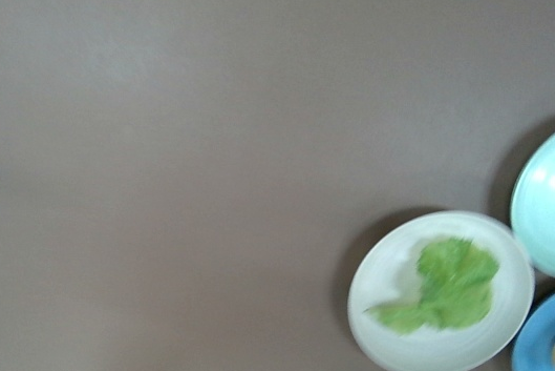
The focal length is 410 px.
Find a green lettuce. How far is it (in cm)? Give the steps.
Pixel: (455, 269)
Edges: (408, 332), (483, 250)
Span in pixels = √((483 − 408)² + (332 − 250)²) = 111 px
True span ≈ 14.0 cm
Depth = focal length × true span ÷ span in pixels = 410 × 14.0 ÷ 111 = 51.7 cm
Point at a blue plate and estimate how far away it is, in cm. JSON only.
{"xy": [532, 352], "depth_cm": 53.2}
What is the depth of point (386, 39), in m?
0.457
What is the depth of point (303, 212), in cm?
51.9
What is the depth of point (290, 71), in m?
0.472
